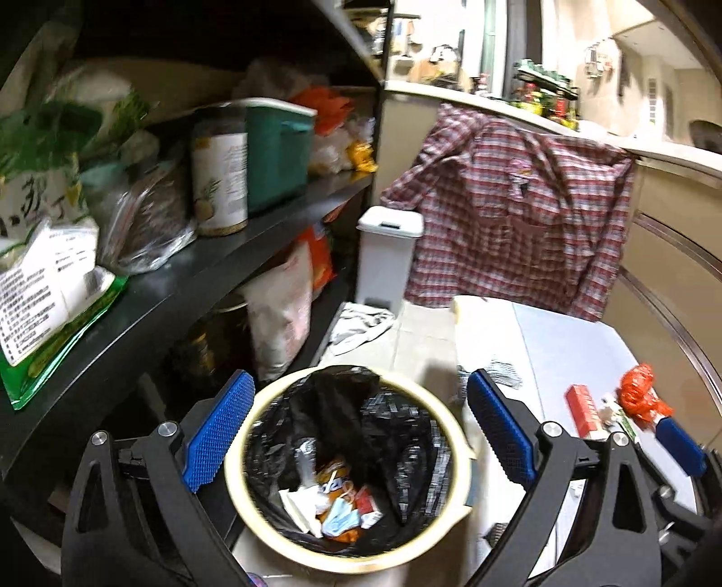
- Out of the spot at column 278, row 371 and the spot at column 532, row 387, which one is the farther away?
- The spot at column 278, row 371
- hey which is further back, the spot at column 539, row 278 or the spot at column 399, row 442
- The spot at column 539, row 278
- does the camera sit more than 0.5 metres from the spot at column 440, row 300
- Yes
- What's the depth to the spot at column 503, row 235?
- 0.906 metres
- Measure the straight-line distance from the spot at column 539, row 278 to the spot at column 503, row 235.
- 0.209 metres
